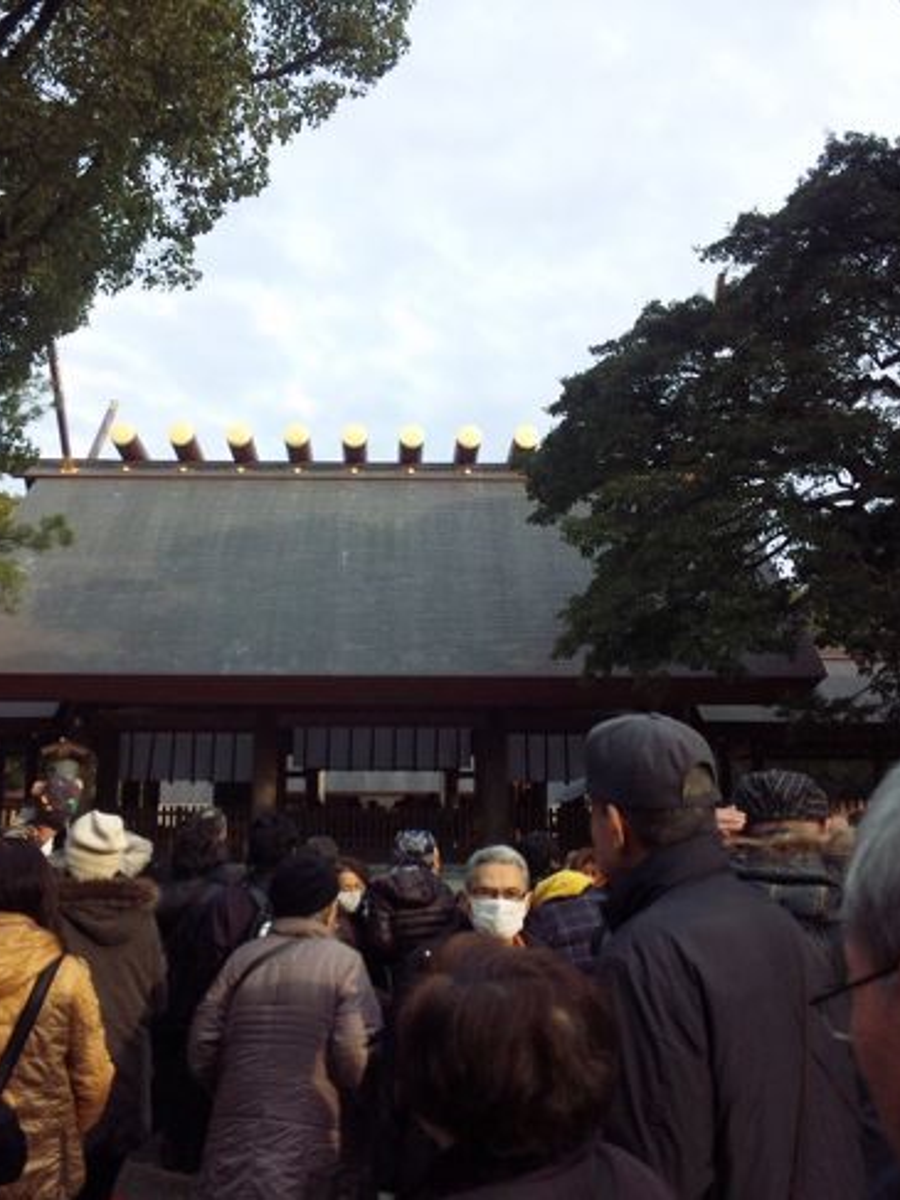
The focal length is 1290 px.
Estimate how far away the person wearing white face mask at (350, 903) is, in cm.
531.2
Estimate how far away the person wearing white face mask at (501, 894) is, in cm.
448.8
